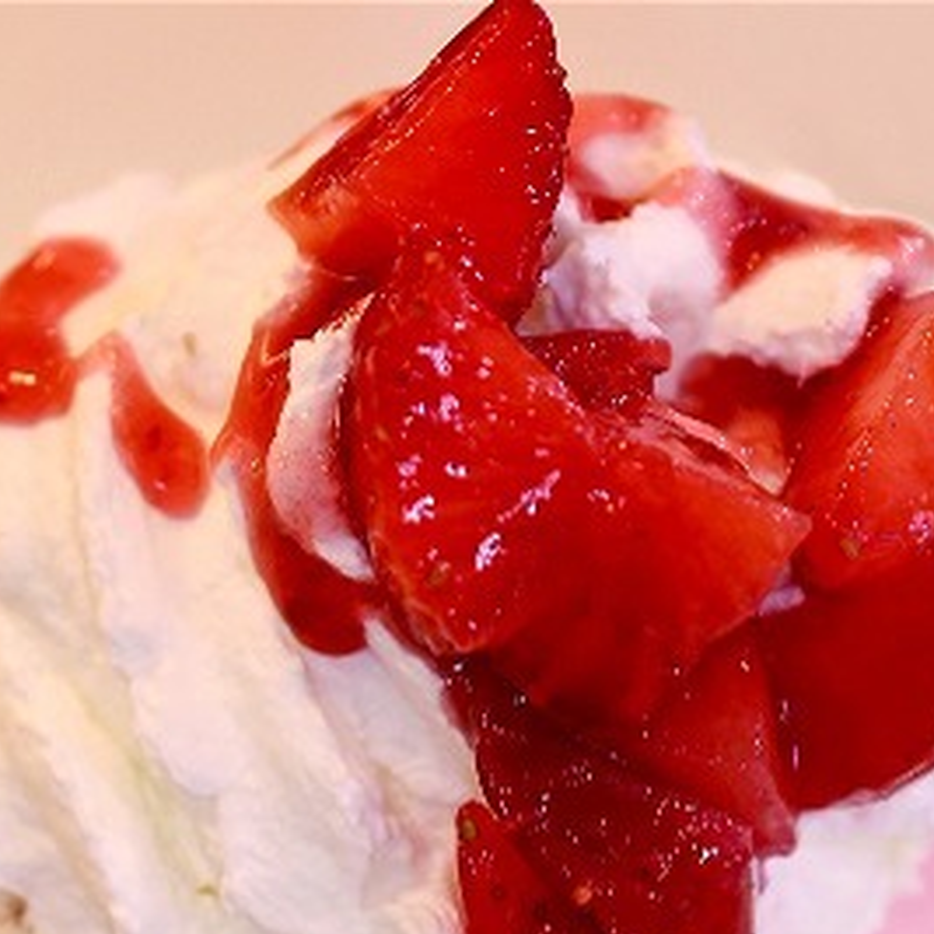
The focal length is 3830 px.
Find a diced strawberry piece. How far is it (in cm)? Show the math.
Position in the image: (543, 512)
Edges: (358, 355), (704, 648)
Size in the image = √((704 - 358)² + (648 - 355)²) = 453 px
True size ≈ 2.2 cm
Distance = focal length · true size / size in the image = 3830 · 2.2 / 453 = 18.6 cm
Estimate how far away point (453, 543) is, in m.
0.182
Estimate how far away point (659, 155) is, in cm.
20.4
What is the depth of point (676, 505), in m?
0.182
